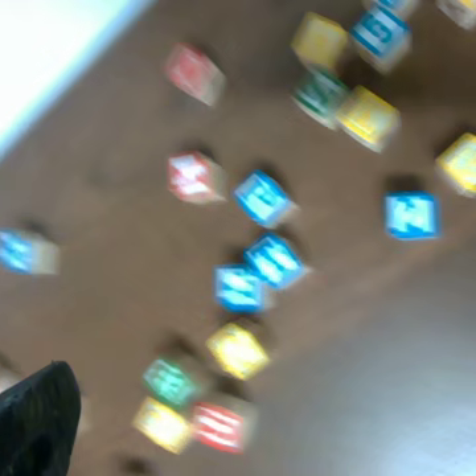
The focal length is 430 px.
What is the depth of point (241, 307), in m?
0.34
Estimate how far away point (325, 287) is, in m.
0.35
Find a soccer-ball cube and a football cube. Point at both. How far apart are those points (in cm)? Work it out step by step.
Soccer-ball cube: pixel (410, 205), depth: about 30.3 cm
Football cube: pixel (193, 72), depth: about 35.9 cm
Difference in the image plane: about 20.1 cm
Depth difference = 35.9 - 30.3 = 5.6 cm
Total distance = sqrt(difference in the image plane^2 + depth difference^2) = sqrt(20.1^2 + 5.6^2) = 20.9 cm
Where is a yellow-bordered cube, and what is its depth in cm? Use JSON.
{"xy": [163, 425], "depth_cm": 34.3}
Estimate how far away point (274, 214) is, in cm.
33.4
